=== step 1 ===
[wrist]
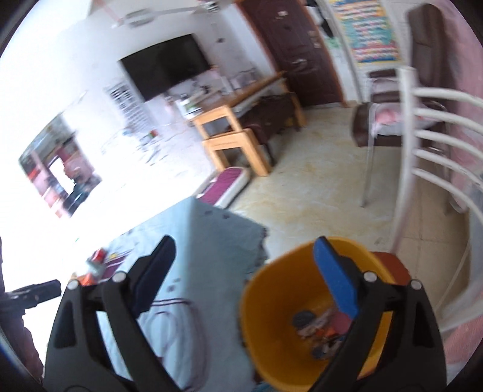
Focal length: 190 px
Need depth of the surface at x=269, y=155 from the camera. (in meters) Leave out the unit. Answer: 1.71
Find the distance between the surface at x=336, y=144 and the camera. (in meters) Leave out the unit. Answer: 1.55
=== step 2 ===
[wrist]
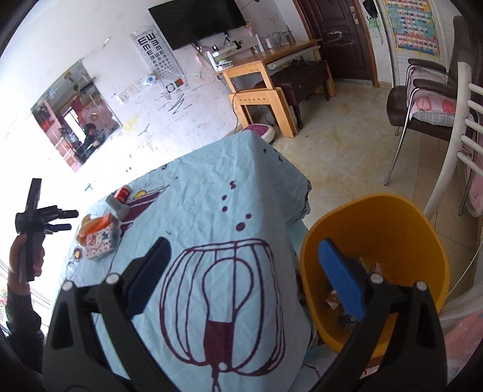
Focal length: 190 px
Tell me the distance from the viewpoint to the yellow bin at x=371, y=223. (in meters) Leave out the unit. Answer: 0.28
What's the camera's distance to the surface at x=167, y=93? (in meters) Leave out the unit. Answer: 1.38
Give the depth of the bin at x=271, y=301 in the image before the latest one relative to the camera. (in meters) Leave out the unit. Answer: 0.30
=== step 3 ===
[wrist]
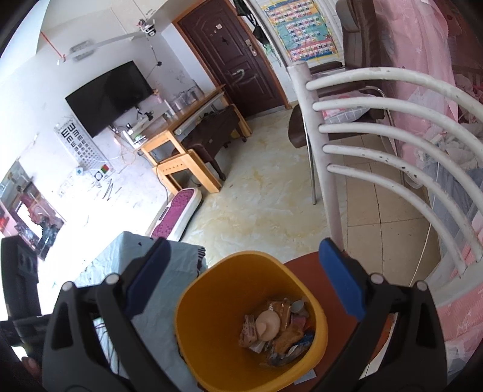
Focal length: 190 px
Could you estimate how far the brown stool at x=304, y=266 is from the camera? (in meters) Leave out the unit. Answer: 0.43
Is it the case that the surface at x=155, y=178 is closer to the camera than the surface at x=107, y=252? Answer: No.
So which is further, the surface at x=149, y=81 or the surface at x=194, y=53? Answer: surface at x=194, y=53
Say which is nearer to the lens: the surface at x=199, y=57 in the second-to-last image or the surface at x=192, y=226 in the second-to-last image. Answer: surface at x=192, y=226 in the second-to-last image
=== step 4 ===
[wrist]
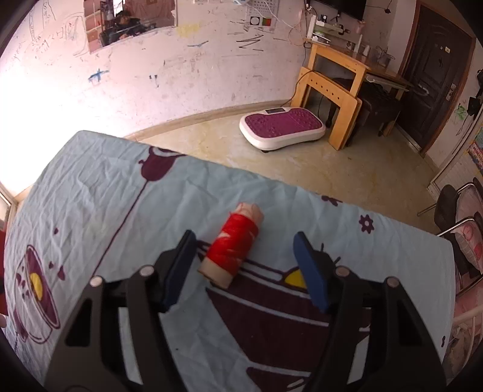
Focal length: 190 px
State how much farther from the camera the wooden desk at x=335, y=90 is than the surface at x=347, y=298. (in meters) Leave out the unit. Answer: 1.08
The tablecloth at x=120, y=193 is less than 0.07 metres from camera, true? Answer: No.
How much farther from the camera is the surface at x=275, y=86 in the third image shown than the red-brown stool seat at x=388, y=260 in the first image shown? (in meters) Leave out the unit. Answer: 1.90
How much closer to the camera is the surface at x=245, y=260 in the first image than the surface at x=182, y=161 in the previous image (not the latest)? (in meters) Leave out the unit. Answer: 1.18
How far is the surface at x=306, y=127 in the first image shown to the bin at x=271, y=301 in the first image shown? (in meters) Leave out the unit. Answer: 2.16
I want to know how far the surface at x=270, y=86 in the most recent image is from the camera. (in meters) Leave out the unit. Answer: 1.42
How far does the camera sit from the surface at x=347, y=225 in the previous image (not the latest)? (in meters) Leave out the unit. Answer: 0.86
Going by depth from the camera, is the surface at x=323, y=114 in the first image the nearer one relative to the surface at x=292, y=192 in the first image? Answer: No.
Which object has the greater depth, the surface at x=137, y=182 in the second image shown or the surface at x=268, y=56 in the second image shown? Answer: surface at x=268, y=56 in the second image shown
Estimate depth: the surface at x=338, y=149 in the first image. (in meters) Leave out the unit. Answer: 1.49
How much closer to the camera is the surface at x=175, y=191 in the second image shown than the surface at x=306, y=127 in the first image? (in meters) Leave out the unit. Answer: 1.82
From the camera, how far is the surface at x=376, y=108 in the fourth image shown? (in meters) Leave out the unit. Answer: 1.05
